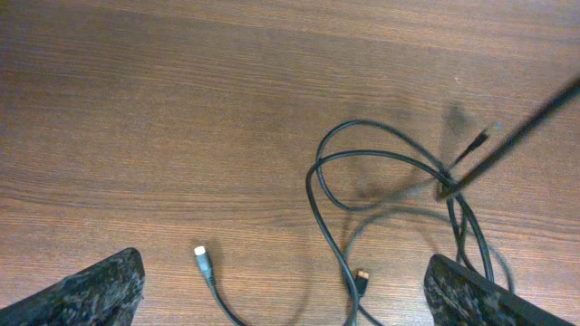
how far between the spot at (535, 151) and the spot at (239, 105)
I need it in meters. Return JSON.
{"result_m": 0.424}
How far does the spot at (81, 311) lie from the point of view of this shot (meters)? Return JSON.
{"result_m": 0.066}
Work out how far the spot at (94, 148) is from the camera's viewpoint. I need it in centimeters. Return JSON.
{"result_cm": 35.5}
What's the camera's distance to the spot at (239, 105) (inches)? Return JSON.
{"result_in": 15.3}
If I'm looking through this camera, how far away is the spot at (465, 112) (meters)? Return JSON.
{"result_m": 0.422}
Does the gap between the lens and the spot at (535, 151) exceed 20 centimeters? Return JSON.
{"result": true}
